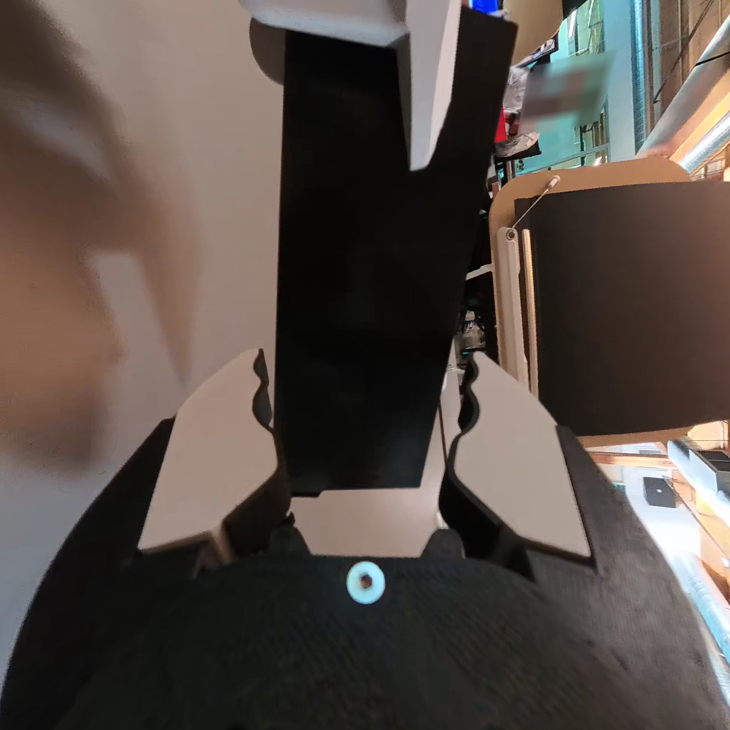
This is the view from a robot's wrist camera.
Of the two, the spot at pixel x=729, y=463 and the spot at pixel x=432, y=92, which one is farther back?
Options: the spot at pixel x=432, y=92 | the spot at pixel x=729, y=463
the spot at pixel x=729, y=463
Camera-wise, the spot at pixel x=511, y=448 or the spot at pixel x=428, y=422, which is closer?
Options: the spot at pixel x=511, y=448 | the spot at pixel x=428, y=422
the spot at pixel x=511, y=448
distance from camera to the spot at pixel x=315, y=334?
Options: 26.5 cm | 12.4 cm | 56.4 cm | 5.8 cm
12.4 cm
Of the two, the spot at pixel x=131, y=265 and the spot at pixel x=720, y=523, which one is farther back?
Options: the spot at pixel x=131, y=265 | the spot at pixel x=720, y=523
the spot at pixel x=720, y=523
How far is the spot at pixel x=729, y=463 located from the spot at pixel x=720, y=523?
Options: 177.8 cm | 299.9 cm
177.8 cm
